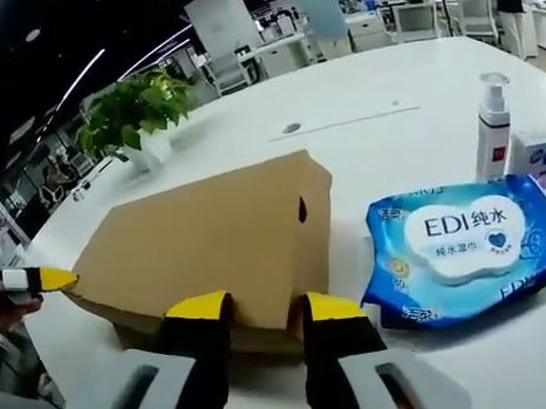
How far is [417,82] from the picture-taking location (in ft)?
1.403

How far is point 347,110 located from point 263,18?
604.7 centimetres

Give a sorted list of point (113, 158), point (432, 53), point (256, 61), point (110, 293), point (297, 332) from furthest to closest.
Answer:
point (256, 61), point (113, 158), point (432, 53), point (110, 293), point (297, 332)

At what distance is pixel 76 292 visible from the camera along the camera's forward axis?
193 mm

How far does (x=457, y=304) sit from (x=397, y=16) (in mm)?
2360

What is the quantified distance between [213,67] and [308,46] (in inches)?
51.56

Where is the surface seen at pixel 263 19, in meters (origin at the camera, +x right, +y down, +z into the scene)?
(-0.208, -4.416, 4.710)

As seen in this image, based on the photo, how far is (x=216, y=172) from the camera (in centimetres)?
47.5

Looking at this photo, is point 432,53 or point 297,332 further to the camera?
point 432,53

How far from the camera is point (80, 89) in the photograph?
4.355m

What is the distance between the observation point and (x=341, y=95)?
518 millimetres

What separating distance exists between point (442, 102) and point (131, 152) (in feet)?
2.555

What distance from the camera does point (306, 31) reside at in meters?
2.305

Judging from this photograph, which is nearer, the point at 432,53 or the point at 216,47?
the point at 432,53

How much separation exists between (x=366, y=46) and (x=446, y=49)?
2.173 metres

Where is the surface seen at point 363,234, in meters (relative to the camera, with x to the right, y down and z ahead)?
(0.090, 0.031, 0.233)

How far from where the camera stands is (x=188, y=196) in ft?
0.675

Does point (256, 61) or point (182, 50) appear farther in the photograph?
point (182, 50)

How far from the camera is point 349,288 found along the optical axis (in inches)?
7.82

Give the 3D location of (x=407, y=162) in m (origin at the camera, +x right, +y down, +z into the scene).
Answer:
(0.171, -0.051, 0.278)

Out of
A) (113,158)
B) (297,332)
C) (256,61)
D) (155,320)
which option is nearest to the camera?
(297,332)

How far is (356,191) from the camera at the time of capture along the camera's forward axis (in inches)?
11.08

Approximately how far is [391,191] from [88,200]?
1066 millimetres
